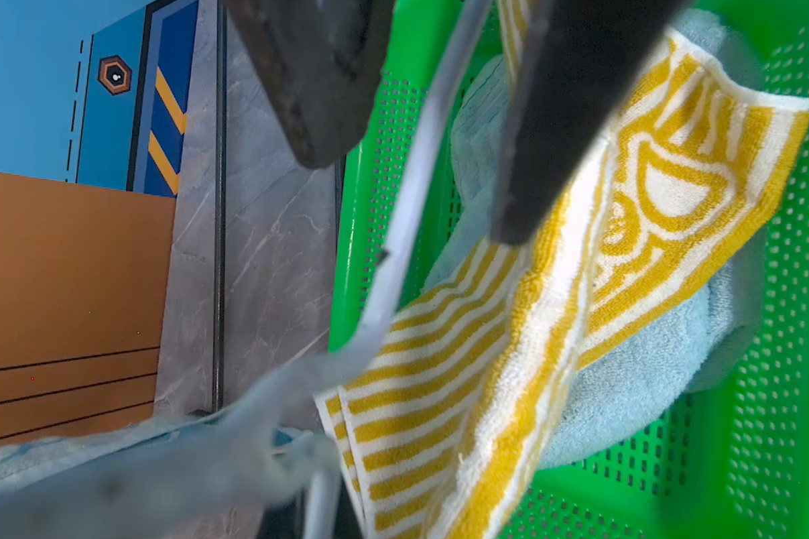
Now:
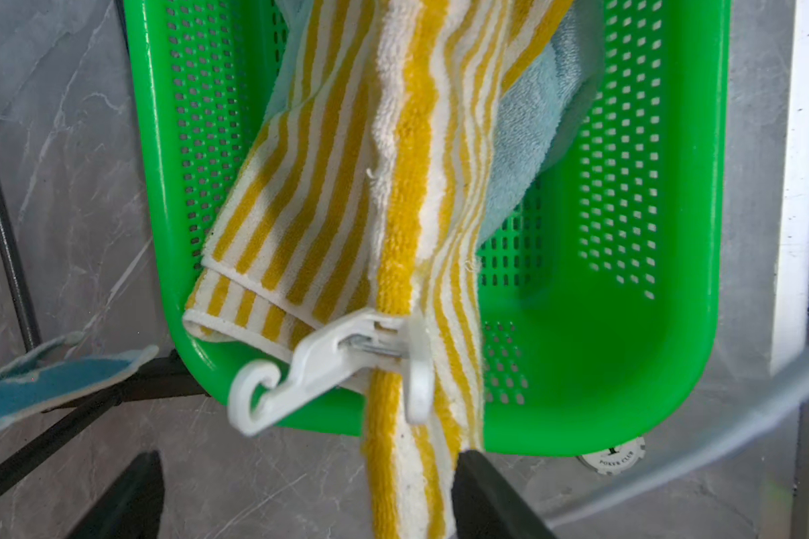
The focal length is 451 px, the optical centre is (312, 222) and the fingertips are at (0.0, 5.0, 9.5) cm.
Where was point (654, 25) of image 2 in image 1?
[801, 305]
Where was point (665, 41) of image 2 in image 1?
out of view
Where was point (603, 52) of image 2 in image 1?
[761, 305]
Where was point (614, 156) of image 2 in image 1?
[765, 406]
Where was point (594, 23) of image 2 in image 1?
[751, 278]
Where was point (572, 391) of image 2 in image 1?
out of view
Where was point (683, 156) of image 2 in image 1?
out of view
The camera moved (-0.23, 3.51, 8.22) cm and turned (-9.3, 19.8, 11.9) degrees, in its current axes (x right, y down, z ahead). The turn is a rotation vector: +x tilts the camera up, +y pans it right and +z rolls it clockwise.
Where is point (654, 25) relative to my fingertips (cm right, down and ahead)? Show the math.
Match in image 1: (801, 305)
Lens distortion: small, but non-square pixels can throw off triangulation
Estimated depth ~ 18.8 cm
Right of the camera ~ 14.3 cm
Down from the camera ~ -7.7 cm
From the fingertips = (right, down, depth) - fingertips = (14.3, -7.7, 18.8) - (0.0, 5.0, 9.5) = (14.3, -12.7, 9.3) cm
Between the fingers? no
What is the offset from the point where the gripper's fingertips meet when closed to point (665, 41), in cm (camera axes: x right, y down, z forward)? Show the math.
Match in image 1: out of view, so can't triangulate
Estimated depth ~ 18.1 cm
Right of the camera ~ 14.2 cm
Down from the camera ~ -6.8 cm
From the fingertips = (right, down, depth) - fingertips = (14.2, -6.8, 18.1) - (0.0, 5.0, 9.5) = (14.2, -11.8, 8.6) cm
Between the fingers? no
